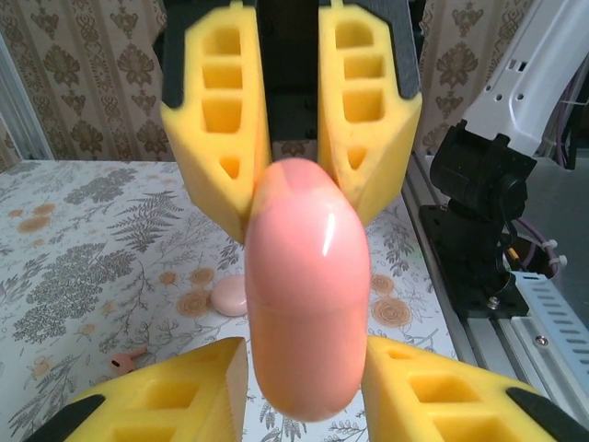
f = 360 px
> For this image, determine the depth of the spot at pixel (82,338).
13 inches
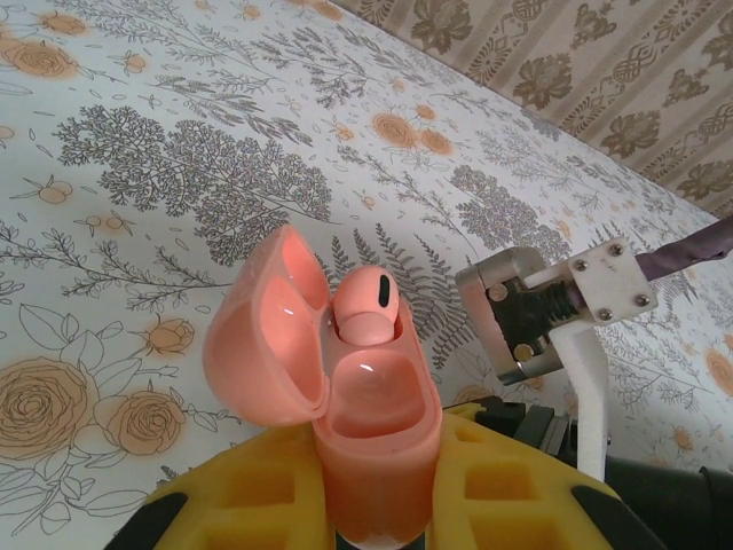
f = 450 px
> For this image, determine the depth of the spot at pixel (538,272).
5 inches
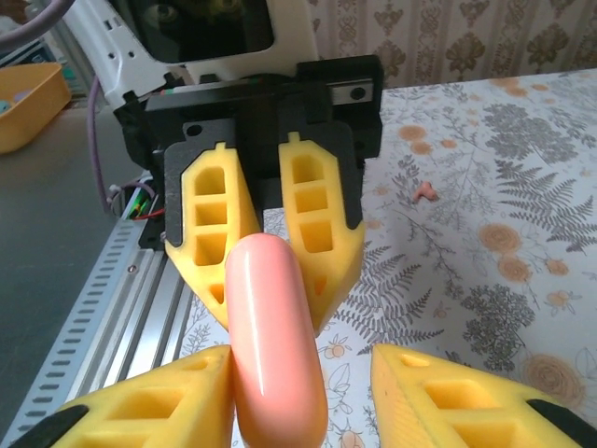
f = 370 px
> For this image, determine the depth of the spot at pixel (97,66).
14 inches
